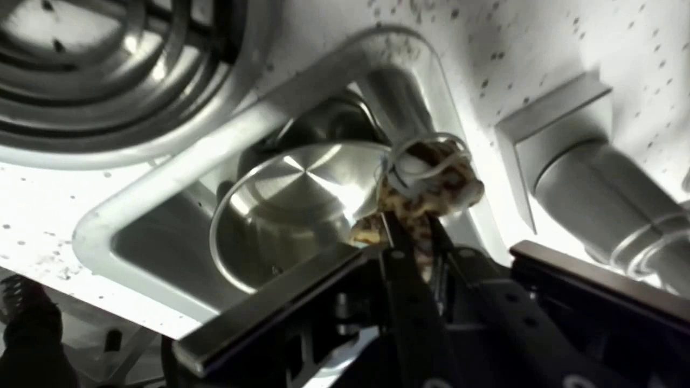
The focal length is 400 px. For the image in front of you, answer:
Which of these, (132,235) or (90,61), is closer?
(90,61)

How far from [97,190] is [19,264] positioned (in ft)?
0.187

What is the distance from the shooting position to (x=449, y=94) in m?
0.190

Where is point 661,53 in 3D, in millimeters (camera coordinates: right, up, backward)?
(191, 85, -239)

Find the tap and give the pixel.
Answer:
[604,200]

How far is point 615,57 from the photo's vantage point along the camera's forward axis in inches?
8.95

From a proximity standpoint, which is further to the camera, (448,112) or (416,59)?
(448,112)

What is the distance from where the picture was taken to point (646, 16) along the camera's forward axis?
0.216m

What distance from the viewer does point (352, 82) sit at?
0.561ft

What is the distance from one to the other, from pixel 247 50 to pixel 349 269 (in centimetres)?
8.6

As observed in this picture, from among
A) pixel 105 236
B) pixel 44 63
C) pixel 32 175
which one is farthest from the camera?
pixel 105 236

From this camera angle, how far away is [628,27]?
0.216 m

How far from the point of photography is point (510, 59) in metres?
0.198

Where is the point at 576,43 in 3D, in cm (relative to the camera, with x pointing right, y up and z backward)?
(12.2, 7.9, -20.8)

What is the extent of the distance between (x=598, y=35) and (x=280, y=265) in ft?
0.727

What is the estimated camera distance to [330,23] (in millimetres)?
154

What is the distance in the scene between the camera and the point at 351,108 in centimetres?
19.0

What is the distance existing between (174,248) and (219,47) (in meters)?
0.120
